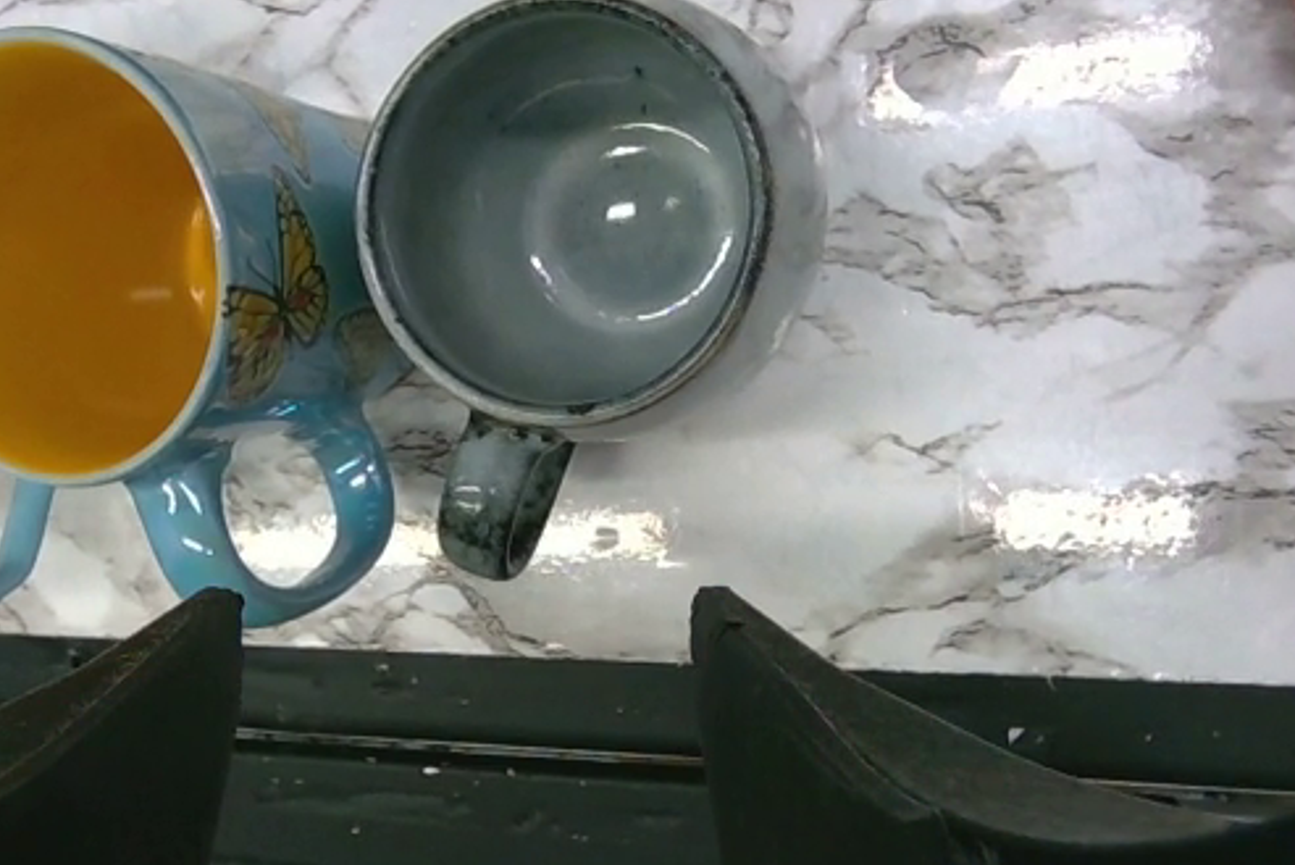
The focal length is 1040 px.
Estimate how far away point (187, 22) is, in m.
0.299
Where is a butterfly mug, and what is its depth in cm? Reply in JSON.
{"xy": [116, 282], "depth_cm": 24.6}
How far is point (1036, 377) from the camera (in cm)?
25.1
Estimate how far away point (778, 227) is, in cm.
18.6
